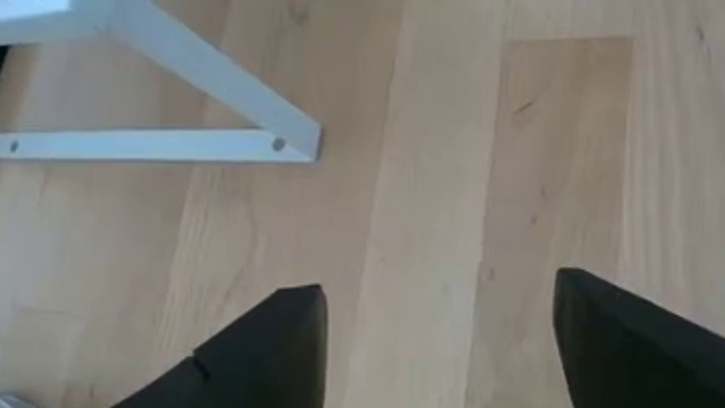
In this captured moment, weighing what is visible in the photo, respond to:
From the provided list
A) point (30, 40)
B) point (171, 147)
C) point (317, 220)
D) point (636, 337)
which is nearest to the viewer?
point (636, 337)

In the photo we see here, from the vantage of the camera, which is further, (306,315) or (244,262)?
(244,262)

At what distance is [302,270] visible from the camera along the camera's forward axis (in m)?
0.264

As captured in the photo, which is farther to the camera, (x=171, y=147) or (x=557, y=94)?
(x=171, y=147)

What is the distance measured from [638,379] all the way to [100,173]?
0.299m

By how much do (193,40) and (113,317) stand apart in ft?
0.517

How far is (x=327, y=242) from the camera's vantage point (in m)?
0.262

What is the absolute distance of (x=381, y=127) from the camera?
265mm

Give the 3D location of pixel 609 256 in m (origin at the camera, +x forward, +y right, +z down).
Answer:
(0.217, 0.084, 0.018)

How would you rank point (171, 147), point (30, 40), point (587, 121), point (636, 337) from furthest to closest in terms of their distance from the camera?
point (171, 147) → point (587, 121) → point (30, 40) → point (636, 337)

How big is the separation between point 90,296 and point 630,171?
0.244 meters

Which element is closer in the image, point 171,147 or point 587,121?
point 587,121

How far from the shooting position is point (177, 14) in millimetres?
329

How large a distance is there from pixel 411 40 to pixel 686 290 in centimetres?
14.3

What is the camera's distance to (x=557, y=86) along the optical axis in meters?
0.239

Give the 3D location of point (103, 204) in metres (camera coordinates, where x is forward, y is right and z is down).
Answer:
(0.318, -0.127, 0.000)

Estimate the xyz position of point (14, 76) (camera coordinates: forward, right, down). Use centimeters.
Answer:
(37.0, -20.1, -7.4)

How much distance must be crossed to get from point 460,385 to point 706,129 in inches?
4.80

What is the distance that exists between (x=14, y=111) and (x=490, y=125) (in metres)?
0.273

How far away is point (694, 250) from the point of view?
20.7cm

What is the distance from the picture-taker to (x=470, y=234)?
239 millimetres

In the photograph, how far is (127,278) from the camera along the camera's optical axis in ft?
0.983

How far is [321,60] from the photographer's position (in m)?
0.286
